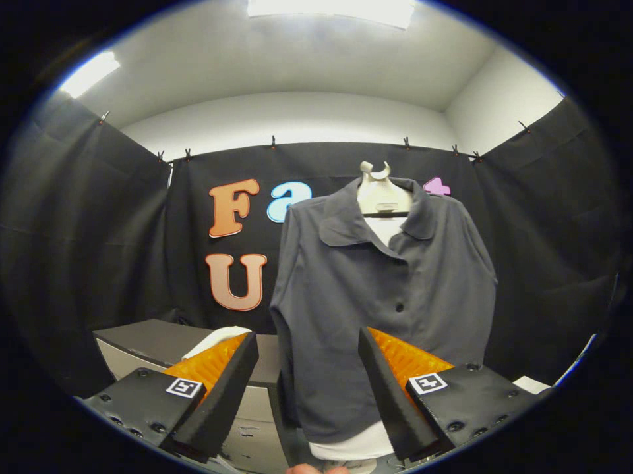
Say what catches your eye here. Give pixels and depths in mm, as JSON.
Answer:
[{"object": "short-sleeved collared button shirt", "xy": [382, 296], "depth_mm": 356}, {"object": "headless torso form", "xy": [380, 191], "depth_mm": 447}, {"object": "low boxy cabinet", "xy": [145, 342], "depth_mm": 368}]

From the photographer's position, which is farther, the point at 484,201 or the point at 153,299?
the point at 484,201

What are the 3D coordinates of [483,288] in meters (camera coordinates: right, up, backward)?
(0.337, -0.113, -0.325)

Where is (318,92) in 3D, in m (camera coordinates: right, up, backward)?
(0.036, 1.787, -1.820)

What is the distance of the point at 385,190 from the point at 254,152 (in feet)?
3.432

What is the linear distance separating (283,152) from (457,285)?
1193 mm

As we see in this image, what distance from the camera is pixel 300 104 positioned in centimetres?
174.1

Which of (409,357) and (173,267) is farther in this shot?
(173,267)

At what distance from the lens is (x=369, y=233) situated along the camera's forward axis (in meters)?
0.382

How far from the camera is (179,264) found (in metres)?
1.033

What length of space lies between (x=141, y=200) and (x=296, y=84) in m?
1.978

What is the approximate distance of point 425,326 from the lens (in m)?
0.332

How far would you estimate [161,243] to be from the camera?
1010mm

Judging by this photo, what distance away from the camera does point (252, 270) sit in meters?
1.012

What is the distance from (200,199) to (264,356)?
3.488 feet

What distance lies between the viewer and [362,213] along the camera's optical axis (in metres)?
0.428

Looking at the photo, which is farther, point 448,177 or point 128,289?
point 448,177

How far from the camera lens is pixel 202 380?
0.068 metres
